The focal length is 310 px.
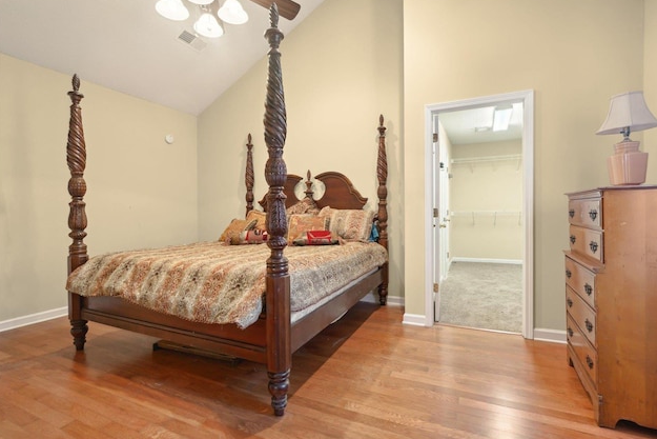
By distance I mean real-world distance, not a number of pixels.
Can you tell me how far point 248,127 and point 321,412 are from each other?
373 cm

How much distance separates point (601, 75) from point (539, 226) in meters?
1.22

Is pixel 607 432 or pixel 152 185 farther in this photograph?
pixel 152 185

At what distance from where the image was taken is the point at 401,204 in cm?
354

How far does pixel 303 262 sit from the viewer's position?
205cm

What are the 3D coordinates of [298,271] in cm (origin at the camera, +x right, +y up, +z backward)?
(-18, -31, -187)

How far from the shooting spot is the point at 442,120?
187 inches

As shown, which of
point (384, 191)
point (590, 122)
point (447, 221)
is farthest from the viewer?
point (447, 221)

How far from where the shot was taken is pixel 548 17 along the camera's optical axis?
2460mm

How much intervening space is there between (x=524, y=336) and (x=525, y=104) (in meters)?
1.89

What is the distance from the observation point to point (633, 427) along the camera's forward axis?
1.50 meters

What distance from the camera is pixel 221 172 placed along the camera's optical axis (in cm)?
461

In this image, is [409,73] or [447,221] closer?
[409,73]

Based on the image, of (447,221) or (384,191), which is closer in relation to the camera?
(384,191)

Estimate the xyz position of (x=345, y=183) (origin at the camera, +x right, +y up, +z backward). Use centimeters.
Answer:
(20, 43, -374)

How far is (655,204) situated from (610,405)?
0.96m

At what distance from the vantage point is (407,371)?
6.77 ft

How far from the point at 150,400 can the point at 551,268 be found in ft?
9.69

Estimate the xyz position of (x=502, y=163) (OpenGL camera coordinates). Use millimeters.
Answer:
(3485, 1115, -6213)

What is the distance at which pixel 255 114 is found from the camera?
433 centimetres

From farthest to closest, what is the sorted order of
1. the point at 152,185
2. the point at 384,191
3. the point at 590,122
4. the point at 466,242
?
the point at 466,242 > the point at 152,185 > the point at 384,191 > the point at 590,122

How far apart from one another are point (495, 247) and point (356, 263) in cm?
473

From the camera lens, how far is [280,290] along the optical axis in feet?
5.36
